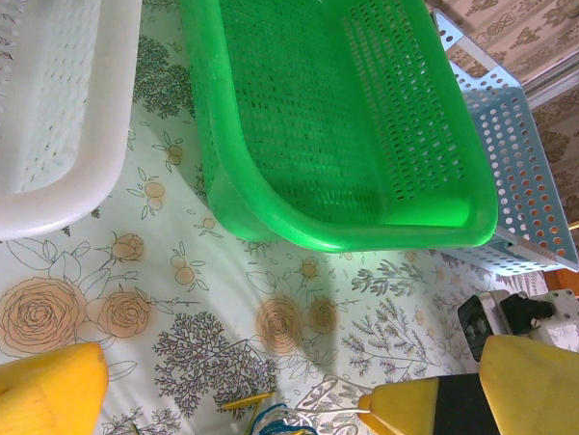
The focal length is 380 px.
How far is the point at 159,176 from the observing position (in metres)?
0.256

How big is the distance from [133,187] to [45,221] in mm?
134

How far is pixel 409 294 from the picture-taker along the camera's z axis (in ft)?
1.193

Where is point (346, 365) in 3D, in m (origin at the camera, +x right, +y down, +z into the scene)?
(0.044, 0.115, 0.290)

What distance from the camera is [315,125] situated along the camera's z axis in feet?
1.198

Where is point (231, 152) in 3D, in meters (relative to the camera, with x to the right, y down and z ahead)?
(-0.027, -0.030, 0.178)

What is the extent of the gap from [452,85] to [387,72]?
0.230ft

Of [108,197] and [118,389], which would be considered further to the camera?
[108,197]

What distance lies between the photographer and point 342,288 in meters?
0.316

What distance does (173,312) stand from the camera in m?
0.229

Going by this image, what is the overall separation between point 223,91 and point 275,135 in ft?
0.471

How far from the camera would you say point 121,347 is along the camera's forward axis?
0.205 meters

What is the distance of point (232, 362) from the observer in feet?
0.783

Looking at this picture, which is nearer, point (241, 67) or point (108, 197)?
point (108, 197)

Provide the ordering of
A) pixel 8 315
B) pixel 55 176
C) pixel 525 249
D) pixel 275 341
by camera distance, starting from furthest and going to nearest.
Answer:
pixel 525 249, pixel 275 341, pixel 8 315, pixel 55 176

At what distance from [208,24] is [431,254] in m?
0.321

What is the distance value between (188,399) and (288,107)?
0.843ft

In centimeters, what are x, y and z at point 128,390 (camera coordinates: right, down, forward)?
(-8.7, 9.3, 20.0)

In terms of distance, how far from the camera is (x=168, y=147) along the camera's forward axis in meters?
0.268

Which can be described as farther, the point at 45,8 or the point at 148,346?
the point at 45,8

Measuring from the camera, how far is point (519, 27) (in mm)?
620

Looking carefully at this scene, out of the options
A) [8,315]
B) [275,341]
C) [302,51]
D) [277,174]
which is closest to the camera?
[8,315]

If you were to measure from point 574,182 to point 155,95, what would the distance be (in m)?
0.759
